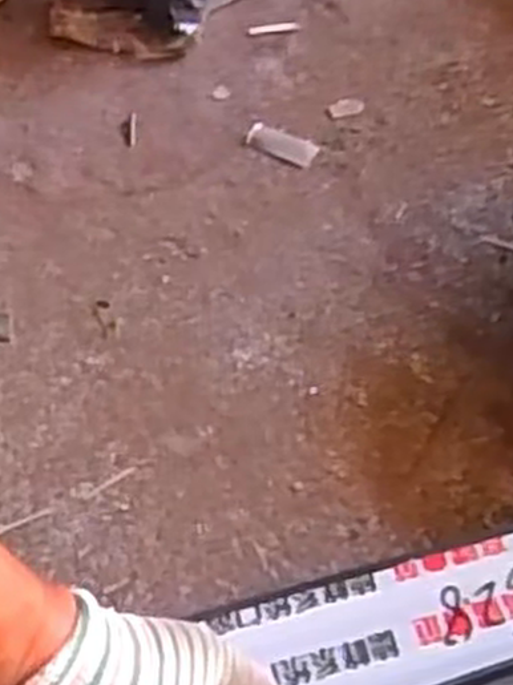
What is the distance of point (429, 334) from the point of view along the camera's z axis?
0.672 metres

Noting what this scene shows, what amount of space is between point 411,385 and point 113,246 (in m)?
0.230

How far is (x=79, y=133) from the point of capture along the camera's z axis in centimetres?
78.8

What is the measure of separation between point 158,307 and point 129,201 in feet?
0.328

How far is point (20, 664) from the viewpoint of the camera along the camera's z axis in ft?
1.240

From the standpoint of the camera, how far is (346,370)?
2.166 feet

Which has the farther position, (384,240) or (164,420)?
(384,240)

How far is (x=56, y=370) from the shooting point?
67.4cm

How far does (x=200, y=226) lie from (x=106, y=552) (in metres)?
0.246

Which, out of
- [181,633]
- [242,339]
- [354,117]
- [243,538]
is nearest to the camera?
[181,633]

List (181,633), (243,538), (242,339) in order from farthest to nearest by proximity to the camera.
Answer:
(242,339), (243,538), (181,633)

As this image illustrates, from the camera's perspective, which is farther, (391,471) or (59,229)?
(59,229)

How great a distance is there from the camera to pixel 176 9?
82.1 centimetres

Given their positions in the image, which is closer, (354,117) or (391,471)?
(391,471)

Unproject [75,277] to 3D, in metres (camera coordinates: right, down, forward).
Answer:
(-0.124, -0.045, 0.714)

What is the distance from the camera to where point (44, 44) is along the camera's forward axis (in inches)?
33.49

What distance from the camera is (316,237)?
721mm

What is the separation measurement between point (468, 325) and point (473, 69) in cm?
23.6

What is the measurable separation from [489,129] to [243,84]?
193 millimetres

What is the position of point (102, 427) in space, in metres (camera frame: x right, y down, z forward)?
(-0.094, 0.052, 0.646)

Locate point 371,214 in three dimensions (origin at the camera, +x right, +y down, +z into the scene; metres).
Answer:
(0.080, -0.090, 0.728)

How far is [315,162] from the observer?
75.8cm

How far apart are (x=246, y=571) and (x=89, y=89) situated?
415mm
